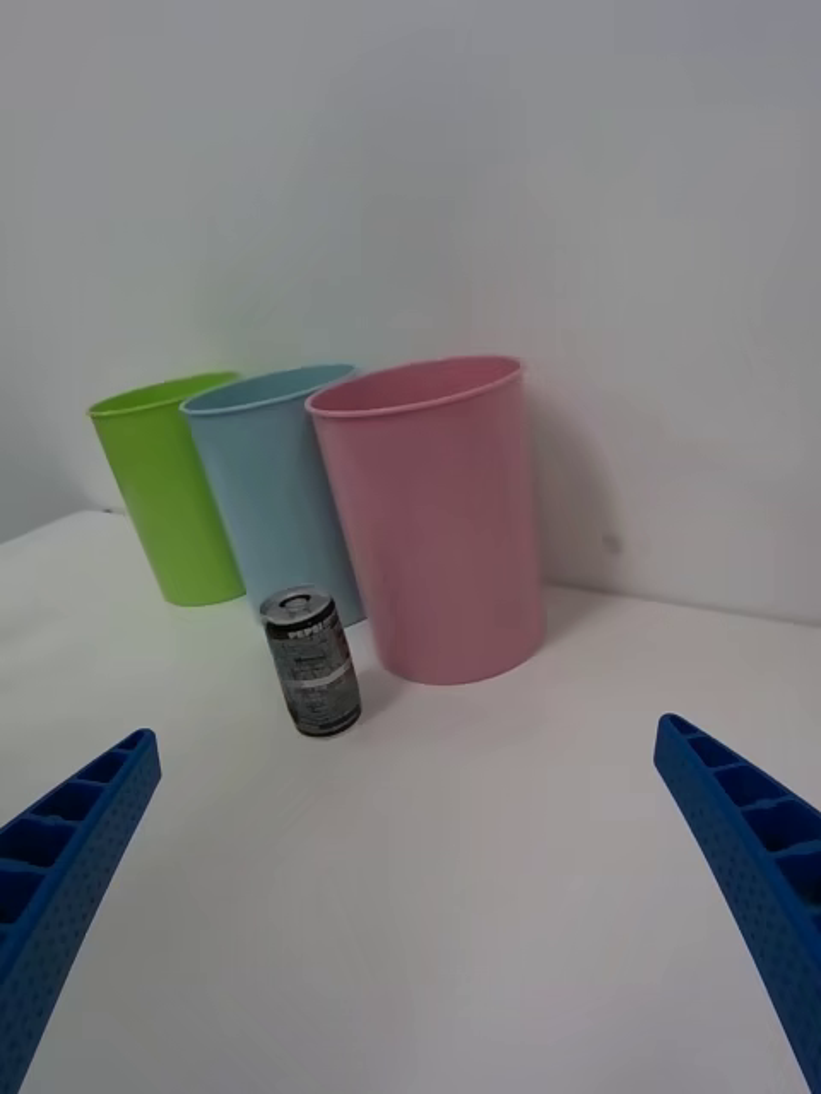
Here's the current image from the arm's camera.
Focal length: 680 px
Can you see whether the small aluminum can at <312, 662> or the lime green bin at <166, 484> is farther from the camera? The lime green bin is further away.
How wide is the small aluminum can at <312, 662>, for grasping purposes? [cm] Best guess: 5.3 cm.
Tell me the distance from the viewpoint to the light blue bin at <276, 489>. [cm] 57.0 cm or so.
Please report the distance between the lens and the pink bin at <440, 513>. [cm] Around 46.2 cm.
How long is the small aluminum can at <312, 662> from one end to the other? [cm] 11.1 cm.
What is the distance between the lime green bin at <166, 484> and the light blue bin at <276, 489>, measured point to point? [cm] My estimate is 16.7 cm.
